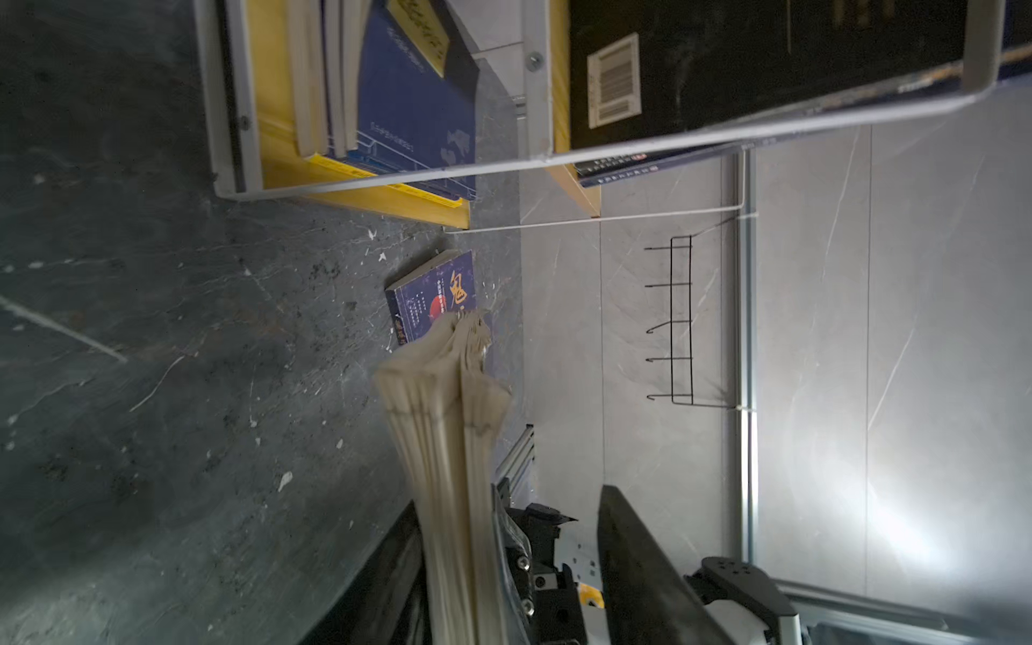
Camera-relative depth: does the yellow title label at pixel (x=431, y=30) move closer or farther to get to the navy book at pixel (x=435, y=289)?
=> farther
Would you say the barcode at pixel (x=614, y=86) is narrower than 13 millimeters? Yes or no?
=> No.
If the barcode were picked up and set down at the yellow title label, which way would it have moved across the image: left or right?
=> left
